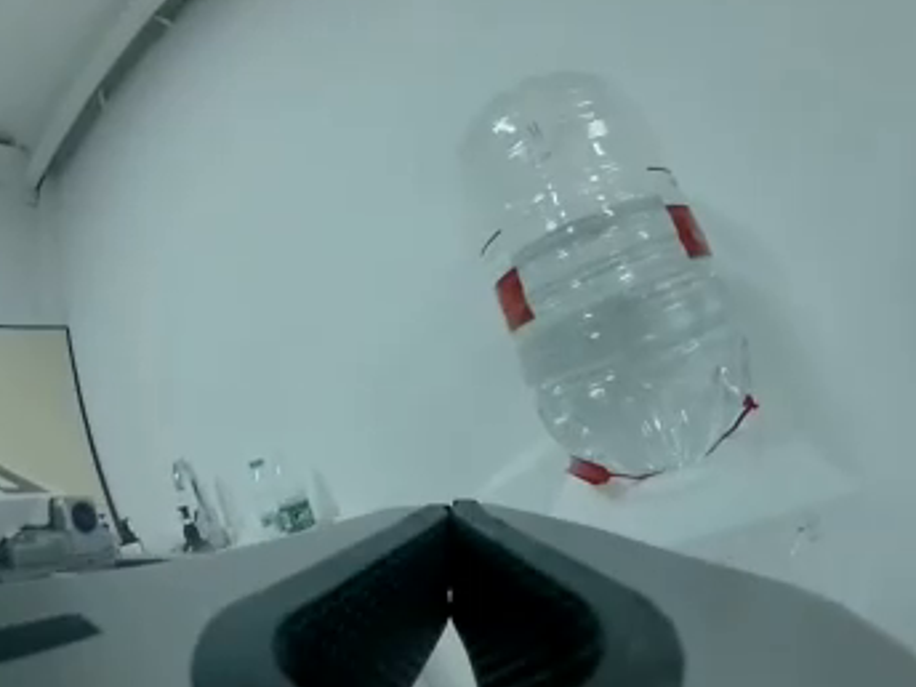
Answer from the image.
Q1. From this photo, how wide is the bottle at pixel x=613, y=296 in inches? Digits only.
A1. 8.7

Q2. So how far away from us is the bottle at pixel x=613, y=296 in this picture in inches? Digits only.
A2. 13.6

